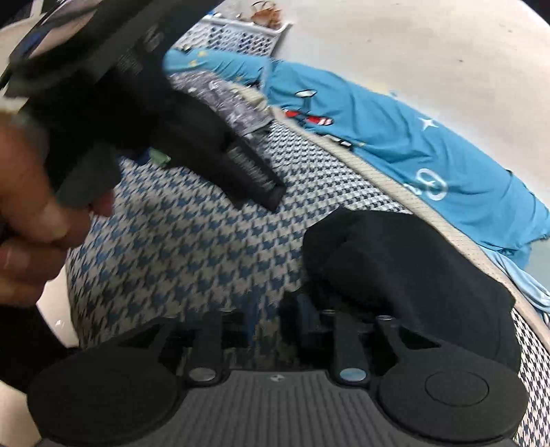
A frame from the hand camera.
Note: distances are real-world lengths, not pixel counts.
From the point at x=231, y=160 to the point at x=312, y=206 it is 10.5 in.
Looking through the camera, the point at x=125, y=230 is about 9.4 in away.
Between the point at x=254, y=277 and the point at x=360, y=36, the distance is 27.7 in.
